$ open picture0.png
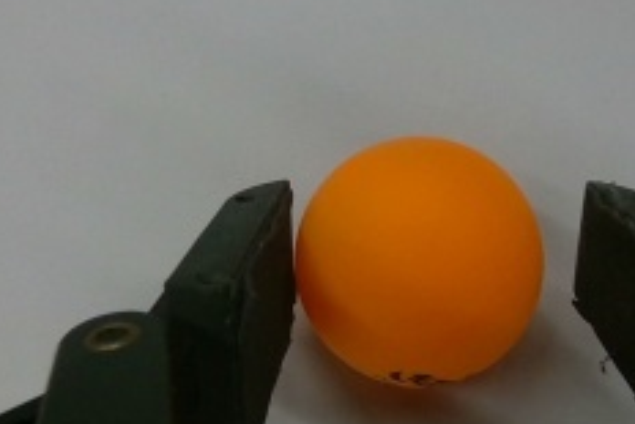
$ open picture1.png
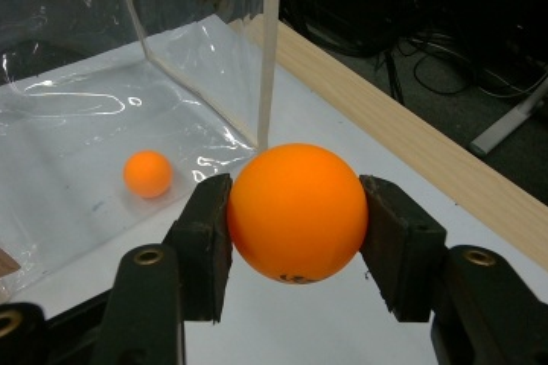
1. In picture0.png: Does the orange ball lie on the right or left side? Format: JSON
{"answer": "right"}
